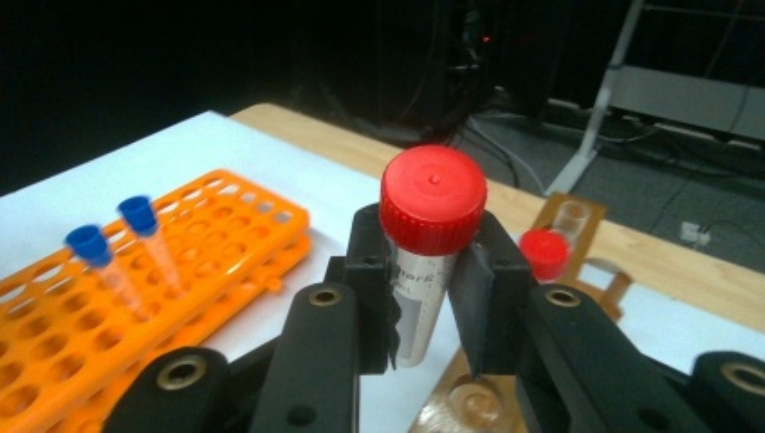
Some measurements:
1. To get to the orange rack at (x=78, y=345) in this view, which way must the red cap at (x=433, y=183) slide, left or right?
left
2. vertically in the picture, does the blue cap at (x=85, y=240) go down or up to reach the orange rack at (x=78, y=345)?
down
3. If you use the red cap at (x=433, y=183) as a reference, is the blue cap at (x=85, y=240) on the left or the right in the photo?
left
4. Thinking about the orange rack at (x=78, y=345), would the red cap at (x=433, y=183) need to go farther away from the camera or closer to the camera to end up in the same spot?
farther
5. If the fingers spread to 40 millimeters, is the red cap at (x=433, y=183) too wide for them?
no
